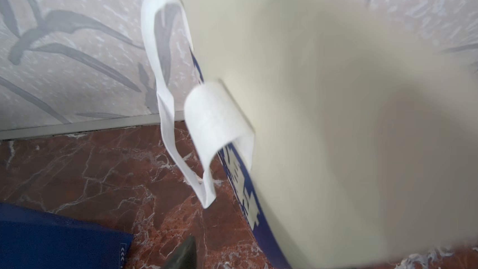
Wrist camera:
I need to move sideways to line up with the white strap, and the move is 2 centimeters left.
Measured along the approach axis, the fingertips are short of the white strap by 1 centimeter.
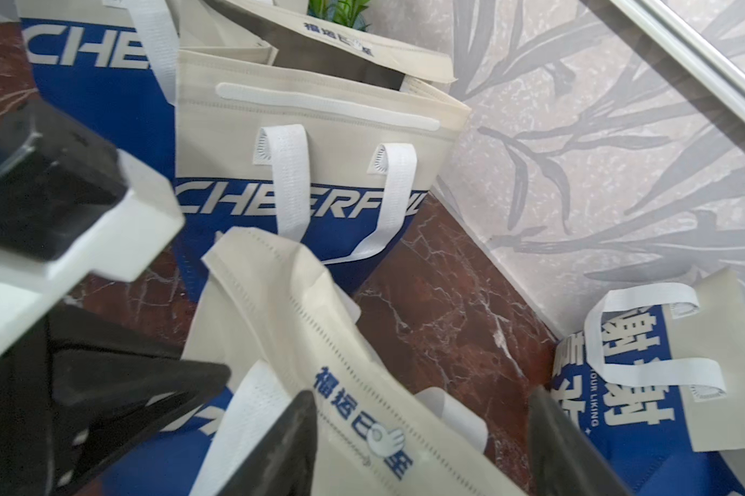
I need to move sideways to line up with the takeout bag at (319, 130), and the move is 7 centimeters left.
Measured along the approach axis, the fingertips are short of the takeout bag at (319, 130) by 18 centimeters.
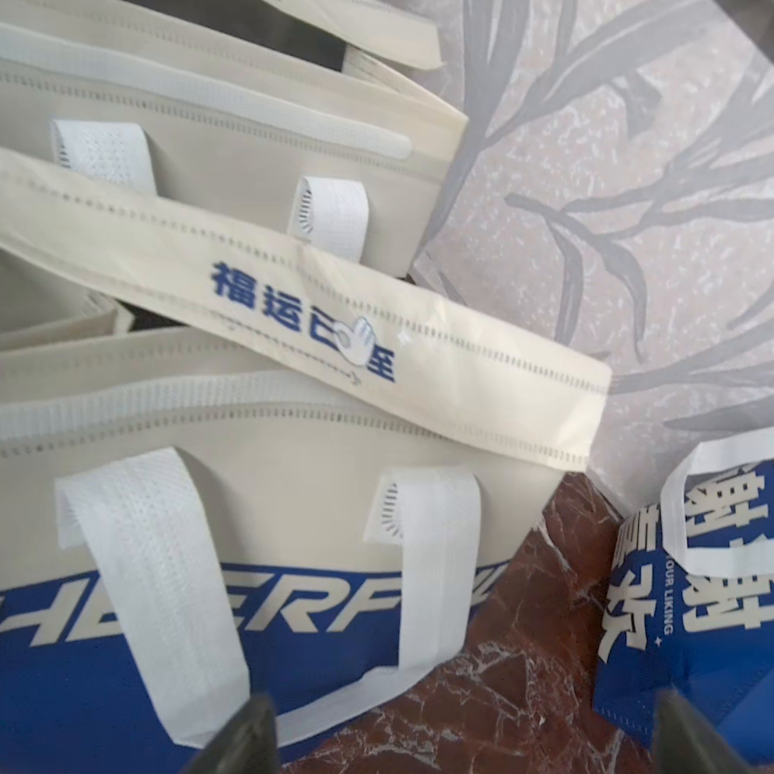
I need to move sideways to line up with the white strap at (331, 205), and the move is 6 centimeters left.
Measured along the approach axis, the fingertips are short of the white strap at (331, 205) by 18 centimeters.
